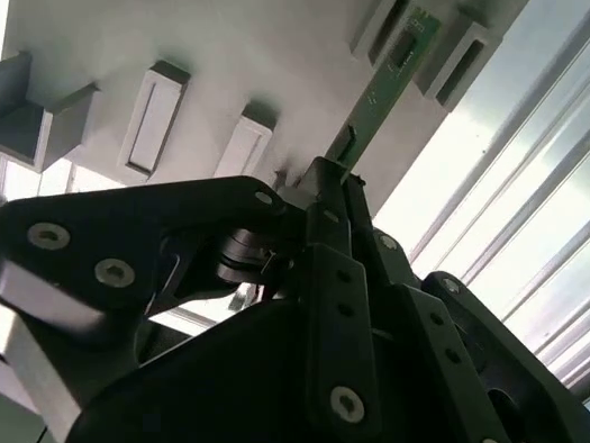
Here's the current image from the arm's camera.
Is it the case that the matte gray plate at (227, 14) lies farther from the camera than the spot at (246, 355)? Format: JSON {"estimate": true}
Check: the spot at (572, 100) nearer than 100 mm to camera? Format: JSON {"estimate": false}
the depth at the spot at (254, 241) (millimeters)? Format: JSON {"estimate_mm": 113}
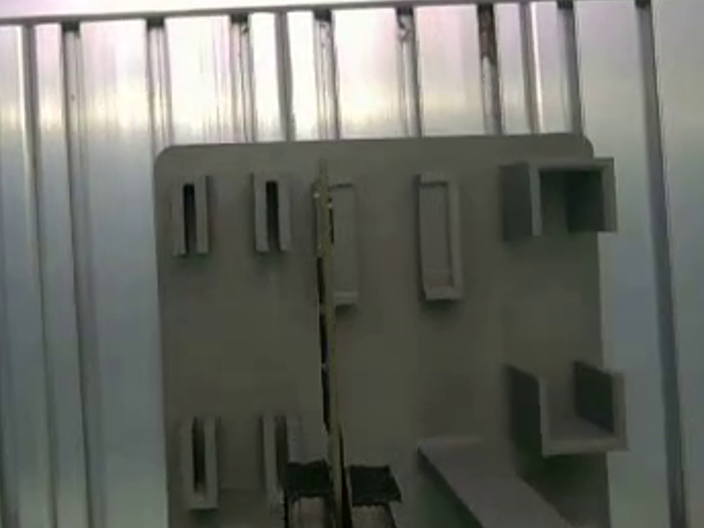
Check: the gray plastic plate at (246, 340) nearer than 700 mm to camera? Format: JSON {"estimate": true}
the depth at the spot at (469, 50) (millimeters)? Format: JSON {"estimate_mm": 390}
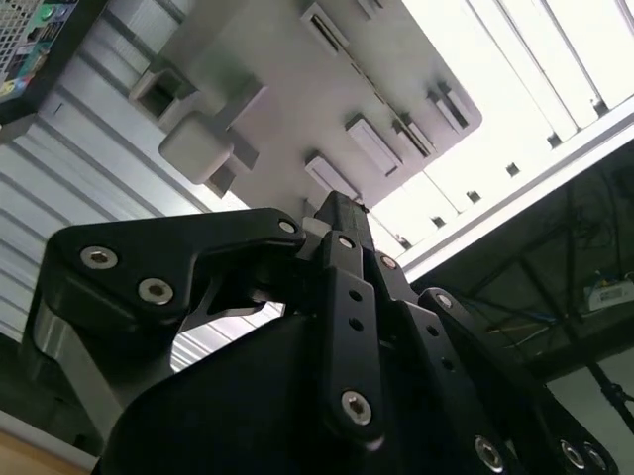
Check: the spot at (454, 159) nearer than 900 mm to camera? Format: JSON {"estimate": true}
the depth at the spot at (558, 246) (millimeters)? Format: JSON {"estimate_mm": 1288}
